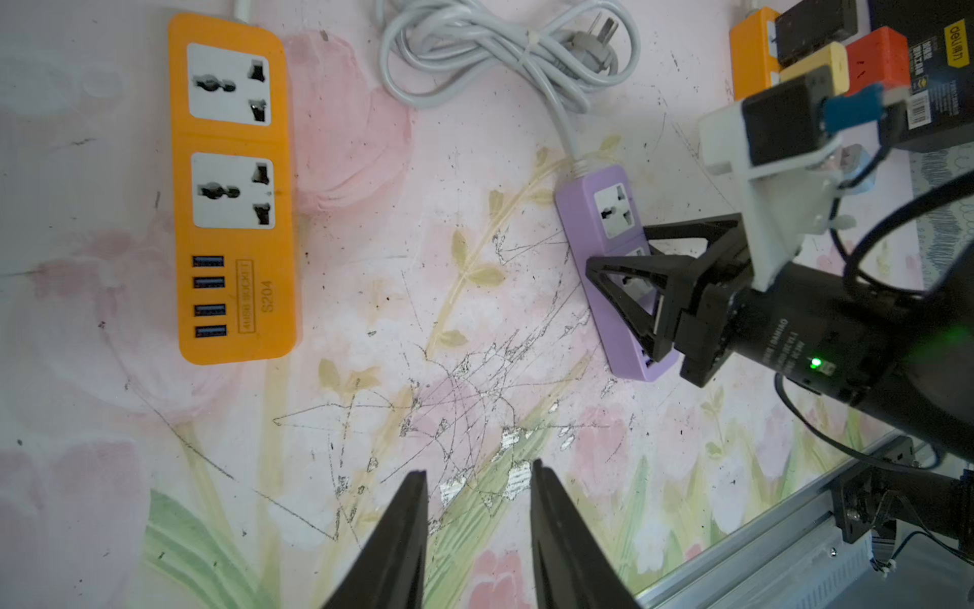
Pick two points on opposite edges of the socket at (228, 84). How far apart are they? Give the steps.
Real span ≈ 3.4 cm
Opposite edges: (224, 121), (233, 51)
Apparent span = √((233 − 224)² + (121 − 51)²) = 71 px
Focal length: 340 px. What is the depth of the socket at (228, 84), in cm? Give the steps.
Depth = focal length × real span ÷ apparent span = 340 × 3.4 ÷ 71 = 16.3 cm
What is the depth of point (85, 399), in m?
0.167
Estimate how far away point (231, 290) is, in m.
0.166
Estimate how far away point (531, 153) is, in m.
0.270
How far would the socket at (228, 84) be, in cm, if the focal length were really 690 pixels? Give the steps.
Depth = focal length × real span ÷ apparent span = 690 × 3.4 ÷ 71 = 33.0 cm
